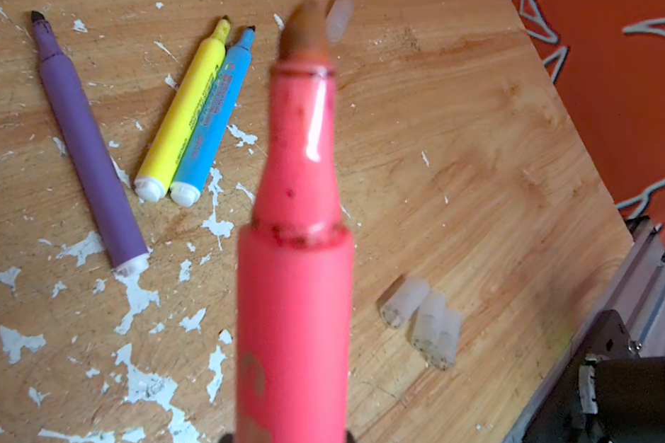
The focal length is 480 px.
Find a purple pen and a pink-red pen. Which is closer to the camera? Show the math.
Purple pen: pixel (91, 154), depth: about 21.1 cm
Pink-red pen: pixel (294, 338), depth: about 5.6 cm
Compare the depths: 5.6 < 21.1
Closer: pink-red pen
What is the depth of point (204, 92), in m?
0.257
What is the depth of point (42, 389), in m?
0.184
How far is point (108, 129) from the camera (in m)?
0.233
